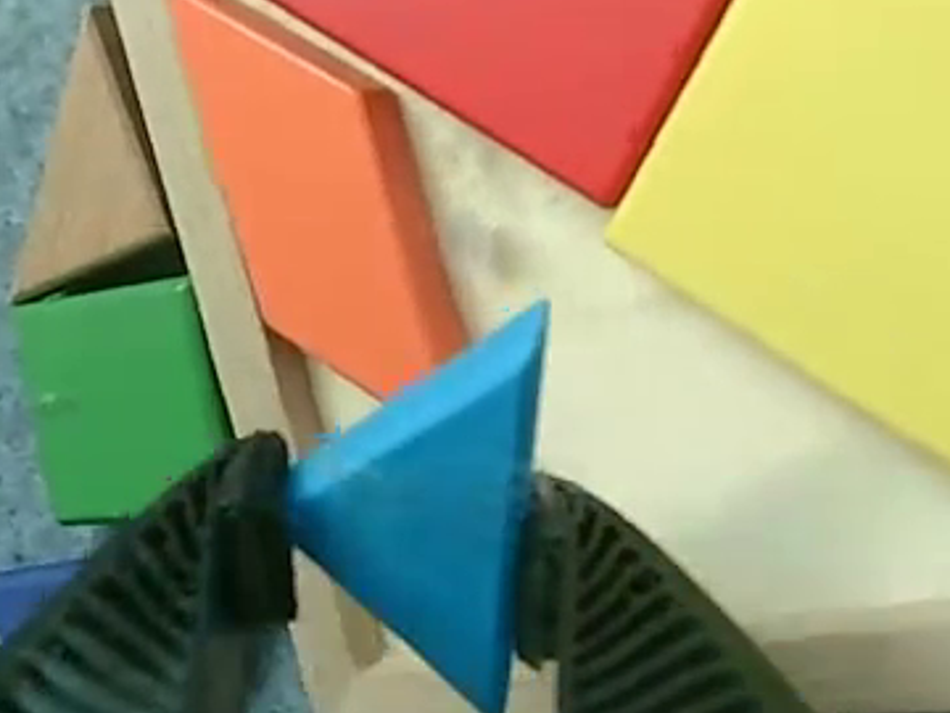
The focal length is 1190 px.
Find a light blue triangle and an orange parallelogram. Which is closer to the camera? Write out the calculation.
Light blue triangle: pixel (420, 510), depth ≈ 11.0 cm
Orange parallelogram: pixel (323, 202), depth ≈ 14.9 cm
Depths: 11.0 < 14.9
Answer: light blue triangle
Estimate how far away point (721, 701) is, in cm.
8.9
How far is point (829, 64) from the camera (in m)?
0.121
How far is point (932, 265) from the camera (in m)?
0.120
